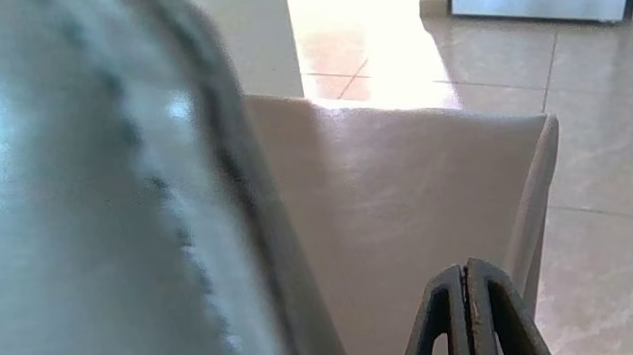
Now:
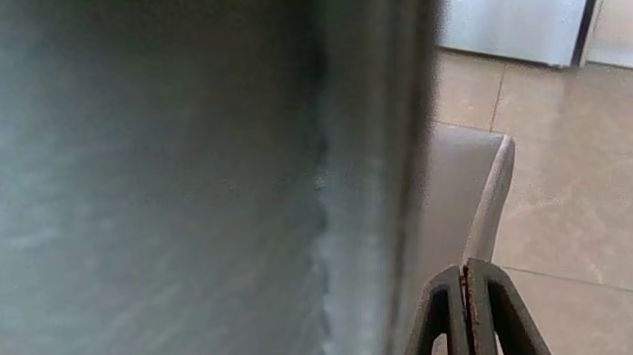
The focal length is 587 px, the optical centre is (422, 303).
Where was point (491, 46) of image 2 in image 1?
[545, 9]
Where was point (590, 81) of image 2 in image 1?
out of view
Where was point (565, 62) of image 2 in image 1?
[617, 18]
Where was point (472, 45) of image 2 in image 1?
[524, 10]
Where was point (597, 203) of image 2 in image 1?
out of view
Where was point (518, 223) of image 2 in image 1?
[579, 169]
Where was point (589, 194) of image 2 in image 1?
out of view
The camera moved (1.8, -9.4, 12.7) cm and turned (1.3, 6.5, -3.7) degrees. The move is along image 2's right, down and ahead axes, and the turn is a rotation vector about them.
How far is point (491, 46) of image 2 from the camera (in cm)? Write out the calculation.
Same point in image 1: (545, 9)
Lens distortion: small
With the camera's turn undone = (545, 9) rotated by (-1.3, -6.5, 3.7) degrees = (494, 37)
Shift in y = 37 - 46 = -9 px, too small to triangulate
Estimated depth ~ 207.6 cm
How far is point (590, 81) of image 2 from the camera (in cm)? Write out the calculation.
Same point in image 1: out of view, so can't triangulate
Estimated depth ~ 209.4 cm
